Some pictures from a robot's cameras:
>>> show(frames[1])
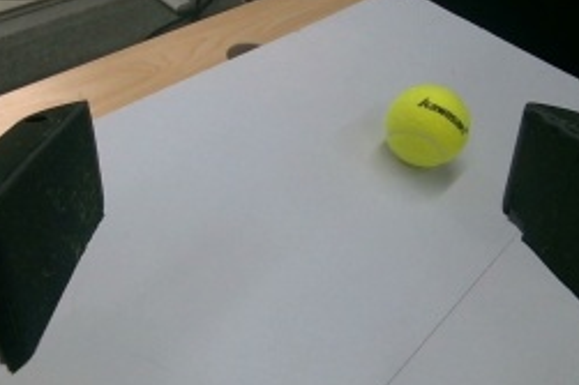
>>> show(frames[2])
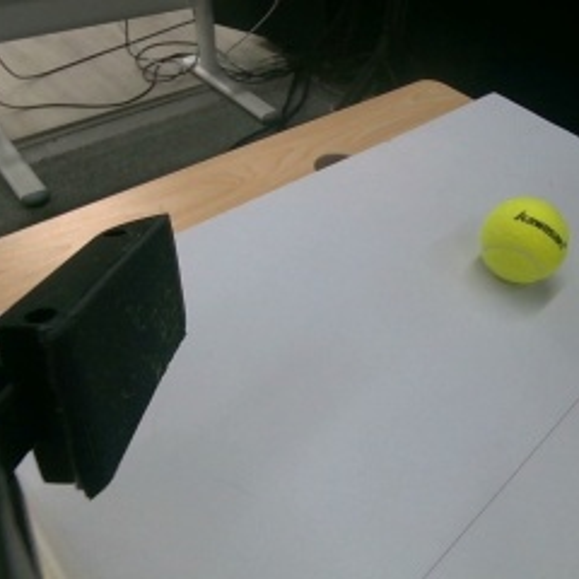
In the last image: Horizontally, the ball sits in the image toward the right.
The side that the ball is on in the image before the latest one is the right.
